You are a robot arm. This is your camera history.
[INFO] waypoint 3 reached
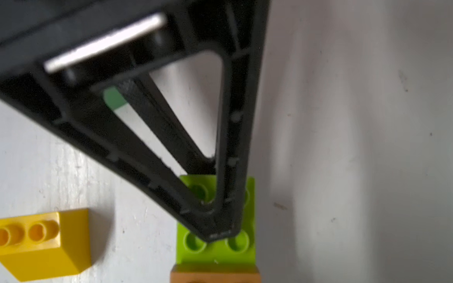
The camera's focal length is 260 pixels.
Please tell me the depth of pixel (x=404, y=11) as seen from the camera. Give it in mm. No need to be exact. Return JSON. {"estimate_mm": 173}
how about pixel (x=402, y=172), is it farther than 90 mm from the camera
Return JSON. {"estimate": true}
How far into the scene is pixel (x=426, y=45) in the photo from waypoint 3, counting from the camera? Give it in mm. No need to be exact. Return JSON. {"estimate_mm": 170}
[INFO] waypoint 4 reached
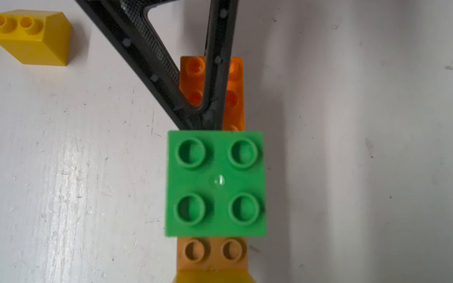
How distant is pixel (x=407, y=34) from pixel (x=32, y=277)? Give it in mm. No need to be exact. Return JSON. {"estimate_mm": 311}
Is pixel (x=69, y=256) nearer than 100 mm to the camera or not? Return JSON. {"estimate": false}
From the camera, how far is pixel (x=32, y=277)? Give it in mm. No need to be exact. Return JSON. {"estimate_mm": 150}
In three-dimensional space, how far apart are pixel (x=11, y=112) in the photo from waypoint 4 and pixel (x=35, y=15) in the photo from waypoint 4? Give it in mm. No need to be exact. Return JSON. {"estimate_mm": 62}
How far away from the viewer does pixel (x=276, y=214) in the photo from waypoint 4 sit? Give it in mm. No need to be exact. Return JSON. {"estimate_mm": 175}
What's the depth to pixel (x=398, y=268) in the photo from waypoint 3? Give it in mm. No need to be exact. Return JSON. {"estimate_mm": 147}
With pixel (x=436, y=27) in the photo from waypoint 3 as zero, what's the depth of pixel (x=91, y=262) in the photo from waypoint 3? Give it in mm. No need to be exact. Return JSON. {"estimate_mm": -36}
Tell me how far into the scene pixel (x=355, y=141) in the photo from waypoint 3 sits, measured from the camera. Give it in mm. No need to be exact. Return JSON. {"estimate_mm": 158}
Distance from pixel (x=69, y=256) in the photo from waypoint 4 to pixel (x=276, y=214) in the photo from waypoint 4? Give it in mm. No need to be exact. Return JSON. {"estimate_mm": 136}
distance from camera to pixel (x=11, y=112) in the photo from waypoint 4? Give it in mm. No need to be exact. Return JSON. {"estimate_mm": 173}
